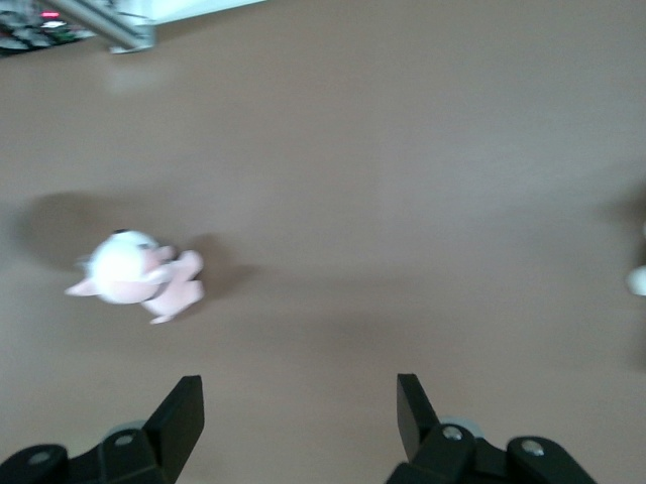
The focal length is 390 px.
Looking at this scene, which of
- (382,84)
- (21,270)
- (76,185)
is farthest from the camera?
(21,270)

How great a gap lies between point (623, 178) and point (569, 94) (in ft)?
0.45

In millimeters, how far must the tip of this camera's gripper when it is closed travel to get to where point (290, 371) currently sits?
544

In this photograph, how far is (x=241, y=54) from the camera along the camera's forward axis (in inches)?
26.24

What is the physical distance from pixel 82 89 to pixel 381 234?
65.6 centimetres

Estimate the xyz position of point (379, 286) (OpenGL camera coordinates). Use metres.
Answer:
(0.086, -0.069, -0.626)

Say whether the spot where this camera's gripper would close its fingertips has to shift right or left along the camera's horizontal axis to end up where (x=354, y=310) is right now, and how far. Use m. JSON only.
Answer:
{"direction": "right", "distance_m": 0.059}

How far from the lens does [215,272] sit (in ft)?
2.32

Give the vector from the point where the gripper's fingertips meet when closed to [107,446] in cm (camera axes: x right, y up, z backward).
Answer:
(-4.8, 0.5, 5.9)

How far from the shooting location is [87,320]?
79.9cm

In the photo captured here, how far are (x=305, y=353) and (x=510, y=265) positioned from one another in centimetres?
35.7

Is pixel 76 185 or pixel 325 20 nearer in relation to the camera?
pixel 325 20

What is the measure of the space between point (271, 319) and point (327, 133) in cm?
33.0

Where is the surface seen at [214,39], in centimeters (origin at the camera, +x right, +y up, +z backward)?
(-19.5, 35.8, -68.0)

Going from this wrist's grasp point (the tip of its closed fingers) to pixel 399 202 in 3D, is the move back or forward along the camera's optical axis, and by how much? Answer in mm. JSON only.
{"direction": "forward", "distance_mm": 444}

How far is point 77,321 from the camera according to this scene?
807 millimetres

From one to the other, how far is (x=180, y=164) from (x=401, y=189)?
402 mm

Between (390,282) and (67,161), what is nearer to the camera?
(390,282)

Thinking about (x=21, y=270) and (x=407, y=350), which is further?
(x=21, y=270)

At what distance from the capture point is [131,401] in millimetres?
782

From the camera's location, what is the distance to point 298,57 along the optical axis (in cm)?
63.9

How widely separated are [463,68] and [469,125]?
85 mm

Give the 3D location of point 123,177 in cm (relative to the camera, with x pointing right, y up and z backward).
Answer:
(-39.0, 12.7, -75.1)

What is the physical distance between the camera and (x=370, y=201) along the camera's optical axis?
62.0 cm

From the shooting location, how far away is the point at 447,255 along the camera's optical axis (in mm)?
593

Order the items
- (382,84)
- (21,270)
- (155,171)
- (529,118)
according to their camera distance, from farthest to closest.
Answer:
(21,270) > (155,171) > (382,84) > (529,118)

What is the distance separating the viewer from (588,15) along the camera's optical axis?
20.52 inches
